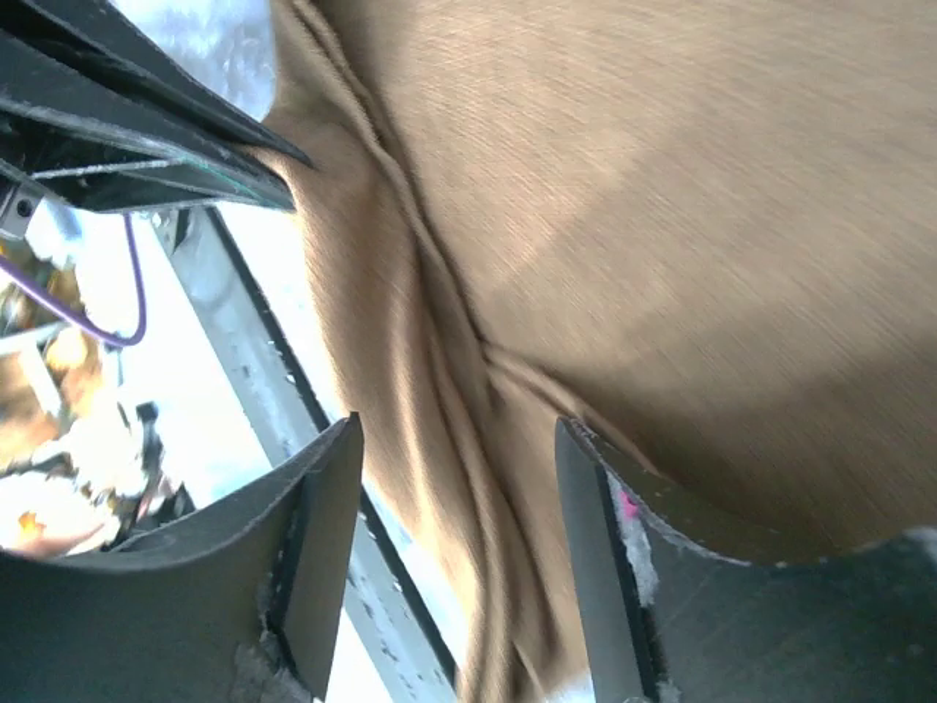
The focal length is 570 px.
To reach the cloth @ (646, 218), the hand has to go right.
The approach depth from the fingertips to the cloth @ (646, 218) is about 0.9 inches.
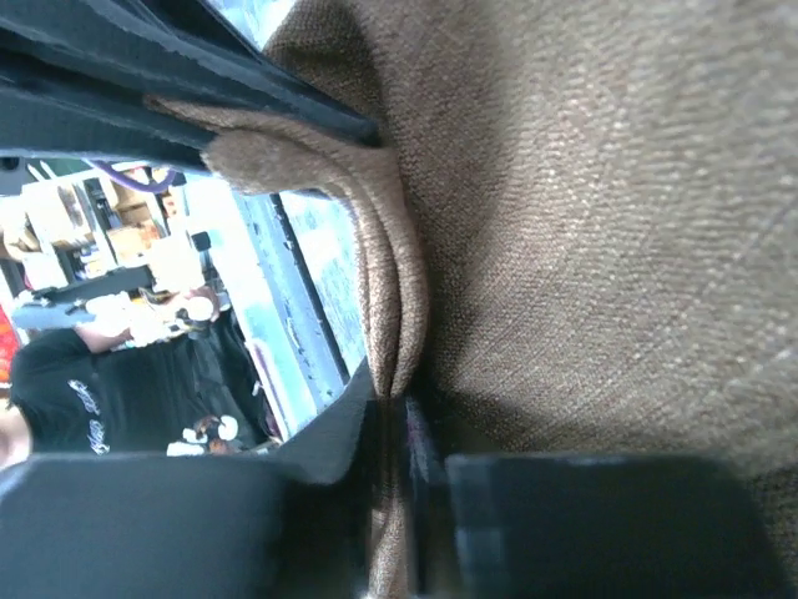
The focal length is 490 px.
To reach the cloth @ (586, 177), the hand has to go right.
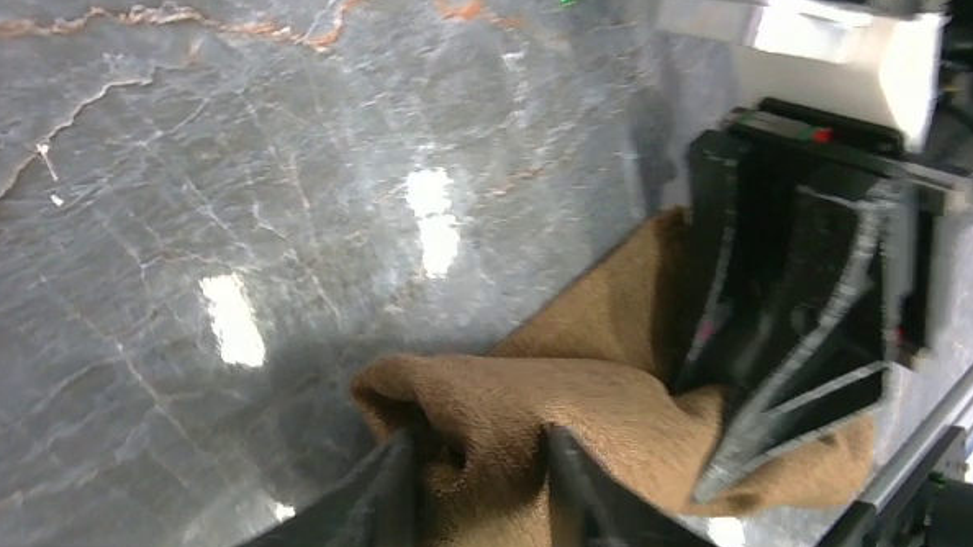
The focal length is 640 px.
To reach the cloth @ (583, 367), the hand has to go right.
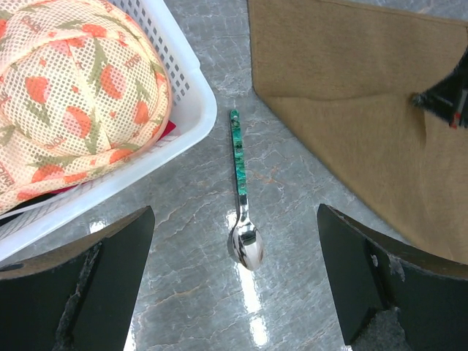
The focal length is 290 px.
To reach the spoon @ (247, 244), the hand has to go right.
